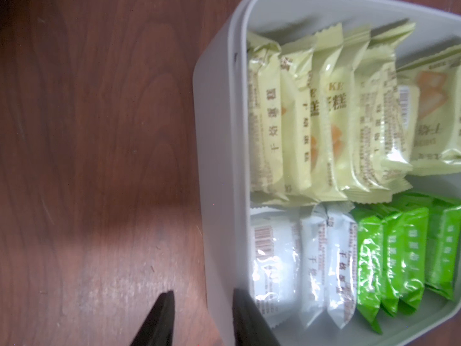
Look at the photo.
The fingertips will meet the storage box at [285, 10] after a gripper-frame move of four centimetres to the right, eleven centimetres up and six centimetres forward.
